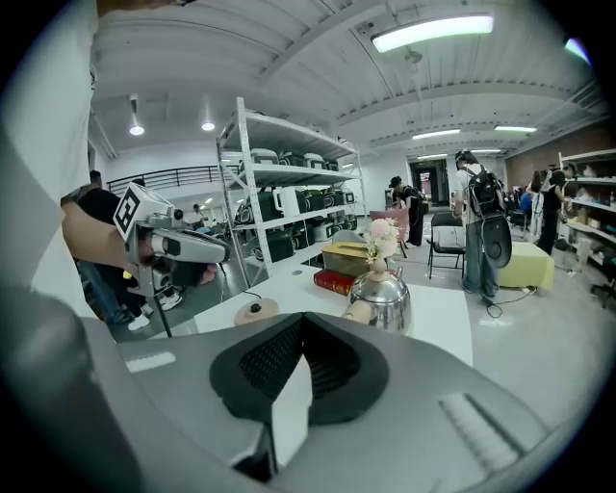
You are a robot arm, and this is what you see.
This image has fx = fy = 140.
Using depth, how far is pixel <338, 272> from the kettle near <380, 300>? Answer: 0.35 m
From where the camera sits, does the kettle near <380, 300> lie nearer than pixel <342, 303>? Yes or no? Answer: Yes
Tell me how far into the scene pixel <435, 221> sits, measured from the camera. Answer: 1.57 m
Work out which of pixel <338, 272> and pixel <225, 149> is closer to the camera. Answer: Pixel <338, 272>
